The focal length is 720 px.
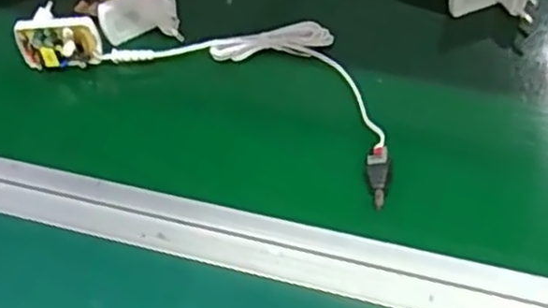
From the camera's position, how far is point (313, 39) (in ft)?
1.790

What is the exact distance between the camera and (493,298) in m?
0.400

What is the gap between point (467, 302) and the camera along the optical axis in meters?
0.397

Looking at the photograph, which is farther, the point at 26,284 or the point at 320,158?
the point at 320,158

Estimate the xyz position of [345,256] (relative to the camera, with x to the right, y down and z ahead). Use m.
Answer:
(0.043, 0.061, 0.430)

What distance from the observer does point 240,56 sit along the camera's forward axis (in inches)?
21.61

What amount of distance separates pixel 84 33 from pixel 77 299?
21.6 cm

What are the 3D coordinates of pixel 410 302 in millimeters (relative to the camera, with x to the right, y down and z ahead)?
(75, 82, 398)

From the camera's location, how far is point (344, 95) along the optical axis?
21.63 inches

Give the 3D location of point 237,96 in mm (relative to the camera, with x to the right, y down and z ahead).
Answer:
(-28, -45, 564)

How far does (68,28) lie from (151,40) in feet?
0.220

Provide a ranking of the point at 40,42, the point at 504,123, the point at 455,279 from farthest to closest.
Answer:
the point at 504,123, the point at 40,42, the point at 455,279

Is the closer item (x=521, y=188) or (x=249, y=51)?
(x=249, y=51)

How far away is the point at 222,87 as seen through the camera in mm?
564

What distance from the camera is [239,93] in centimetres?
56.3

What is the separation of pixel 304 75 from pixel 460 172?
23.8 cm

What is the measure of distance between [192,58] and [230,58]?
30 mm

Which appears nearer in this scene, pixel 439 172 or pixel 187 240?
pixel 187 240

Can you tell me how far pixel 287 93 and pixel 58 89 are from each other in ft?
0.602

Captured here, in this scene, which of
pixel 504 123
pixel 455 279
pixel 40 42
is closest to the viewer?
pixel 455 279

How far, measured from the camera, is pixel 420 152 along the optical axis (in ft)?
2.300

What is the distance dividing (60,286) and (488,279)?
24.6 cm

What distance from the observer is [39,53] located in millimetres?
550
